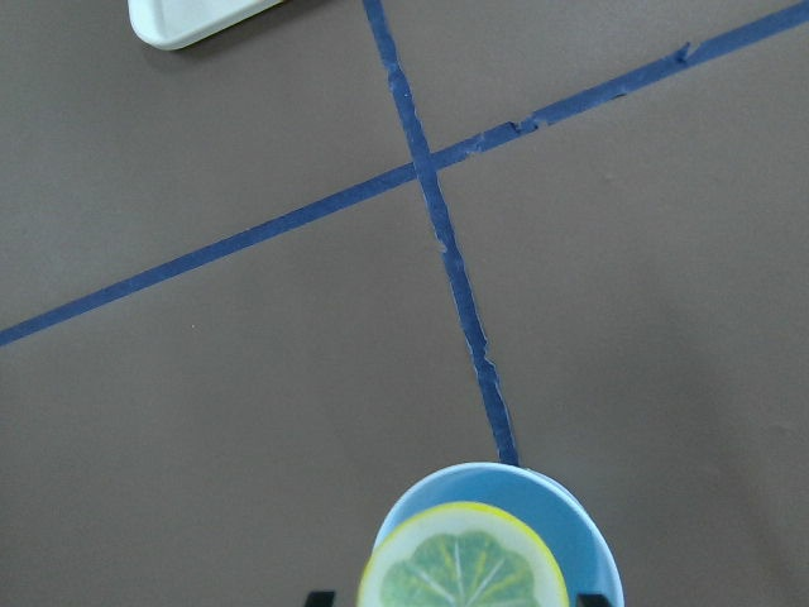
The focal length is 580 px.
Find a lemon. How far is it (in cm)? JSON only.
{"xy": [462, 553], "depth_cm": 15.1}
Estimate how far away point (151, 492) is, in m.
0.318
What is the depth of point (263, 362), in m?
0.309
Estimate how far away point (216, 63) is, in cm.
35.4
